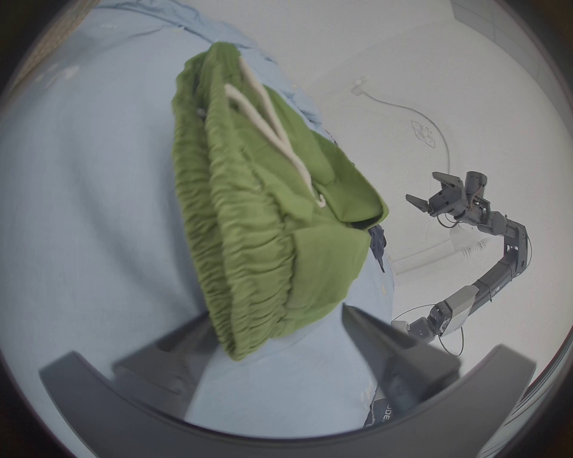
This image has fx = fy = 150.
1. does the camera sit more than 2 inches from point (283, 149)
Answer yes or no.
yes
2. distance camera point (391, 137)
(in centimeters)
around 75.7 centimeters
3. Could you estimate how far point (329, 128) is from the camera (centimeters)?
around 104.9 centimeters
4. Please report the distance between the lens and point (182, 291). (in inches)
around 2.5 inches
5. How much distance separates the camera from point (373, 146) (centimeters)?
around 83.6 centimeters
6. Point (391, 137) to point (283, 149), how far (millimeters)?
around 1031 millimeters
